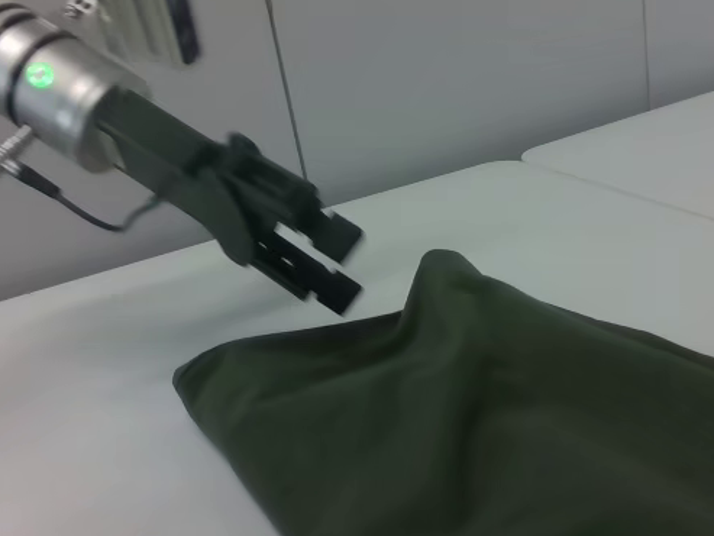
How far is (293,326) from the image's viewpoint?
22.65 inches

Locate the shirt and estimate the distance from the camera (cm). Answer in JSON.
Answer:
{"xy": [543, 430], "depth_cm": 40.2}

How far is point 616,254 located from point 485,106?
1.066 feet

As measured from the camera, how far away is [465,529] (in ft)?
1.147

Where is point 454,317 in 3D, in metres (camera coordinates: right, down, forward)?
(0.056, 0.029, 0.502)

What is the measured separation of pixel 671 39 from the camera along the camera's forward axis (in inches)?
36.24

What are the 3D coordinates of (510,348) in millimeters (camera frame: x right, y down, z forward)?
(82, 43, 469)

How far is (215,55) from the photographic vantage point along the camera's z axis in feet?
2.523

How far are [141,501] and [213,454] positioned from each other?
0.044 meters

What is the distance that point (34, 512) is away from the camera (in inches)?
17.02

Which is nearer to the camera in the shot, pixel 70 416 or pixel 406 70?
pixel 70 416

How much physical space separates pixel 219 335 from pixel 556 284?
22.3cm

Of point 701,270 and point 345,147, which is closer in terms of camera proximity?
point 701,270

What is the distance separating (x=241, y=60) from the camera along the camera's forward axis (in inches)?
30.62

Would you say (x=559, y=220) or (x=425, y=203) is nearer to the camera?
(x=559, y=220)

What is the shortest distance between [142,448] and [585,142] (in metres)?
0.554

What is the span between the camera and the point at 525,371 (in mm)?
449

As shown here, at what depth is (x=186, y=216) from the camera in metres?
0.801
